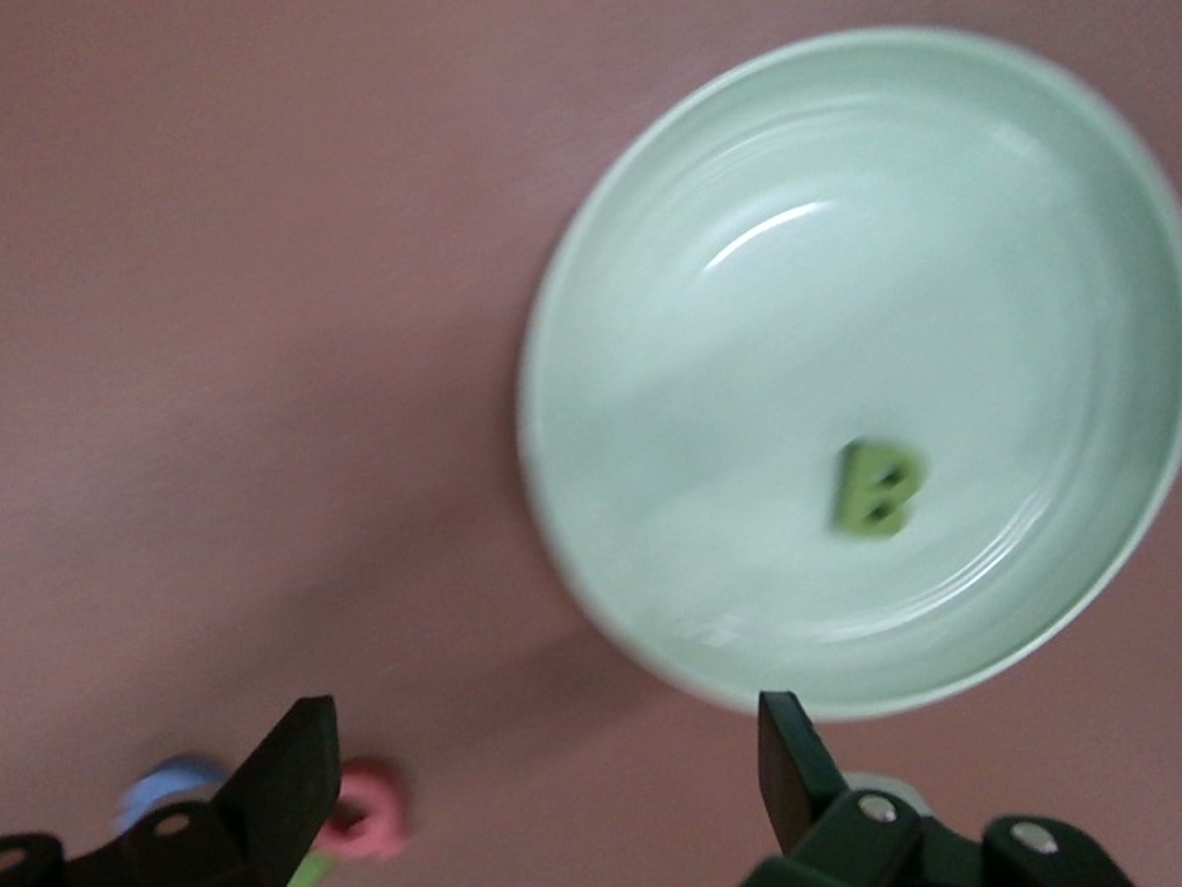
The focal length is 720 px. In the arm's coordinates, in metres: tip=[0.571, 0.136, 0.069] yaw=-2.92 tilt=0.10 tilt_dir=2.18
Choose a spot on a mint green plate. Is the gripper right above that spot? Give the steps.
Mint green plate: at (889, 235)
Going straight down, the gripper lands at: (551, 581)
Error right in the picture ≈ 0.105 m
Error up in the picture ≈ 0.110 m
Picture right, in the arm's axes = (cos(yaw), sin(yaw)) = (cos(-2.92), sin(-2.92)) = (-0.976, -0.220)
Picture up, in the arm's axes = (-sin(yaw), cos(yaw)) = (0.220, -0.976)
Move = error right × picture right + error up × picture up = 0.105 × (-0.976, -0.220) + 0.110 × (0.220, -0.976) = (-0.078, -0.130) m
New position = tip + move = (0.571, 0.136) + (-0.078, -0.130) = (0.493, 0.006) m
Distance to move = √((-0.078)² + (-0.130)²) = 0.152 m
Lined up (within 0.02 m)? 0.152 ≥ 0.02, so no
